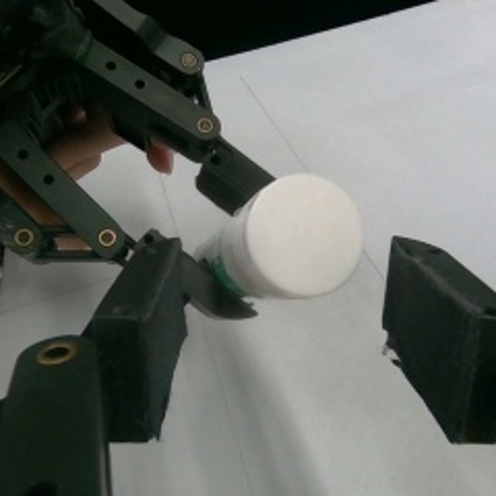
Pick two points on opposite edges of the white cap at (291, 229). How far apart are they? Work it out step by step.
Physical span: about 2.6 cm
Opposite edges: (291, 176), (291, 296)
Span in the image = 296 - 176 = 120 px
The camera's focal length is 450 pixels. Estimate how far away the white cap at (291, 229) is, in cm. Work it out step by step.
Depth = focal length * physical span / span in the image = 450 * 2.6 / 120 = 9.8 cm
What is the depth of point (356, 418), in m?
0.179
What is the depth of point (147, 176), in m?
0.315
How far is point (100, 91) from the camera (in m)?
0.143
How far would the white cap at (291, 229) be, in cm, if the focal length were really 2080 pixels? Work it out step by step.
Depth = focal length * physical span / span in the image = 2080 * 2.6 / 120 = 45.1 cm
